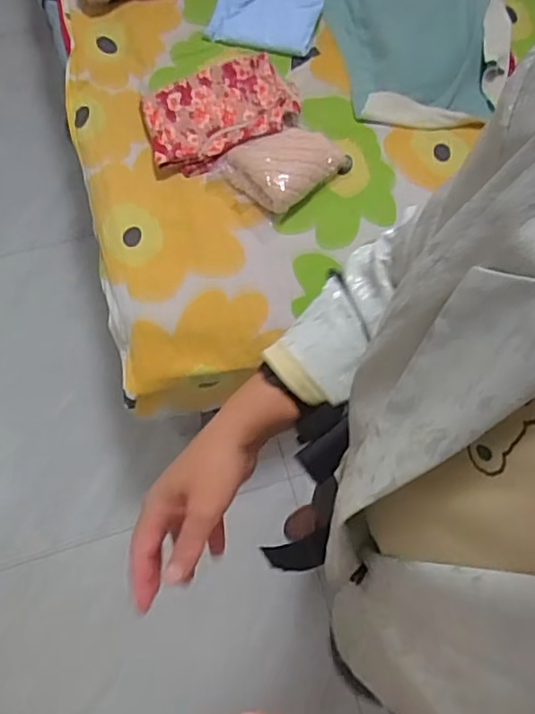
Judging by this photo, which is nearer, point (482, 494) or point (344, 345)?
point (482, 494)

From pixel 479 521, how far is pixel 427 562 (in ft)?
0.161

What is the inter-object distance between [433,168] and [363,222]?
186 mm

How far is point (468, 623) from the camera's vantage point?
0.291 meters

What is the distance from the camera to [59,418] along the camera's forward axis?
5.340 ft

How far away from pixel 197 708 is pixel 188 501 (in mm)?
1164

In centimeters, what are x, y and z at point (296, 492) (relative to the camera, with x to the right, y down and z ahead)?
(7.2, 33.0, 146.4)

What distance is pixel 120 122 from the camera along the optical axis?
1192mm

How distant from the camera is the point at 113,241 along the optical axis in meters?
1.115

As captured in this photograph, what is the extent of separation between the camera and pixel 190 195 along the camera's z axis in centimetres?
112.9

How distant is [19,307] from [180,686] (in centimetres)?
105.0

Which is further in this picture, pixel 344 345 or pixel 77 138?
pixel 77 138

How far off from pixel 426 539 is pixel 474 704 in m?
0.078

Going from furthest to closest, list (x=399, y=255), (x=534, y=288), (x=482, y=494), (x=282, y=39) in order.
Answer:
(x=282, y=39) → (x=399, y=255) → (x=482, y=494) → (x=534, y=288)

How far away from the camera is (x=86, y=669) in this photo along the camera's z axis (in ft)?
4.604

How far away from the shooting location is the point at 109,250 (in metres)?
1.108

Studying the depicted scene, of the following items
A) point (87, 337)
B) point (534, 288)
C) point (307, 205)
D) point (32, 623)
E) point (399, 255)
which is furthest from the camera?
point (87, 337)

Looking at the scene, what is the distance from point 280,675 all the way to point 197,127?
1226 millimetres

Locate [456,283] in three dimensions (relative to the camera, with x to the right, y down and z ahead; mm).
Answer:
(91, -36, 280)

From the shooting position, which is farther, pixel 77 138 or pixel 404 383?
pixel 77 138

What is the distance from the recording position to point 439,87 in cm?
110.4

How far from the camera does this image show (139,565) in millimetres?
456

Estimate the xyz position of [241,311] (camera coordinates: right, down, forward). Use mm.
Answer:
(-44, -81, 1036)
